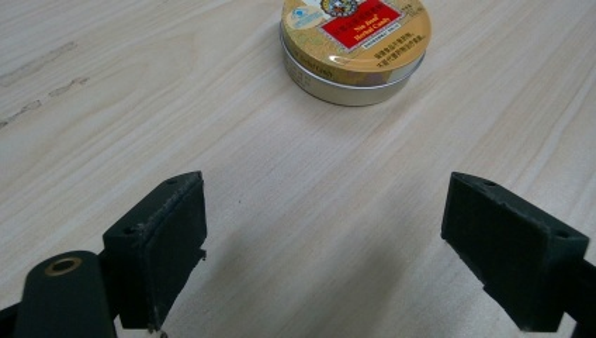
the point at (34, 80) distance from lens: 15 centimetres
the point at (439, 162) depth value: 14 centimetres
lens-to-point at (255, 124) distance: 14 centimetres
